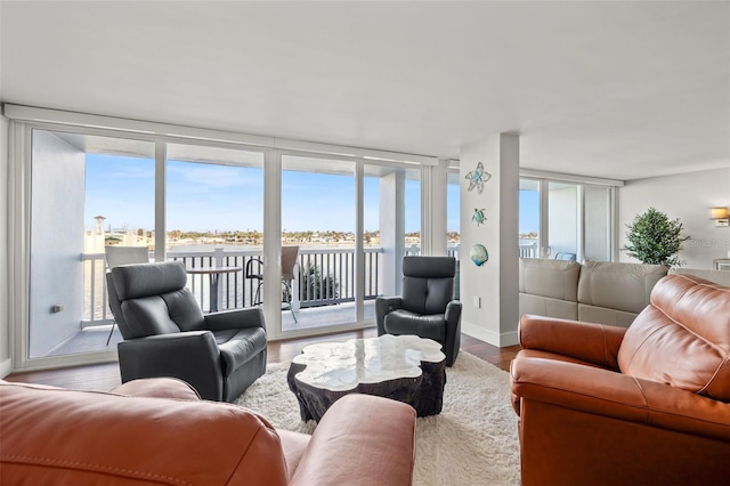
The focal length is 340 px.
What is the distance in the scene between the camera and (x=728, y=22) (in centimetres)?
179

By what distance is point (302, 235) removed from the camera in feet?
15.1

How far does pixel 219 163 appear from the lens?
4.46 m

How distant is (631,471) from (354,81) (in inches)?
102

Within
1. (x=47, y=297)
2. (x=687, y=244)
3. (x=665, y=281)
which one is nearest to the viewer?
(x=665, y=281)

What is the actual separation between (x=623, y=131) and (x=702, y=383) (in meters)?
3.40

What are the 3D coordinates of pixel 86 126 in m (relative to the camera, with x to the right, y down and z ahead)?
(-2.58, -1.08, 3.14)

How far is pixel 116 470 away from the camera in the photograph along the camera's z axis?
15.7 inches

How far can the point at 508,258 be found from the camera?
12.5 ft

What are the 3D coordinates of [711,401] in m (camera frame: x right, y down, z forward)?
(1.21, 0.55, 1.19)

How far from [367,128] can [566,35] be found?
6.55ft

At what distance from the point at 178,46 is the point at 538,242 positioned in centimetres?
572

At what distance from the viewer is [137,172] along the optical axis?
12.1 feet

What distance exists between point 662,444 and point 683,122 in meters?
3.62

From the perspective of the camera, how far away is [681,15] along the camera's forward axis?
1.74 m

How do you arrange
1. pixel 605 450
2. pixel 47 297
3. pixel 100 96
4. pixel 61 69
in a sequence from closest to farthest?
pixel 605 450, pixel 61 69, pixel 100 96, pixel 47 297

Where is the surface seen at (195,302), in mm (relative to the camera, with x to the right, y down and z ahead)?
(-1414, 500, 2836)

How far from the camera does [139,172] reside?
366cm

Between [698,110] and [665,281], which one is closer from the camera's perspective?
[665,281]

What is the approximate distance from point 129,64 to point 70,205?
2.31m

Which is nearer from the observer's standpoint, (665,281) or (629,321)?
(665,281)

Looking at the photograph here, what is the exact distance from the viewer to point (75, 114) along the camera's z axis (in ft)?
10.0

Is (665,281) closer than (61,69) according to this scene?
Yes
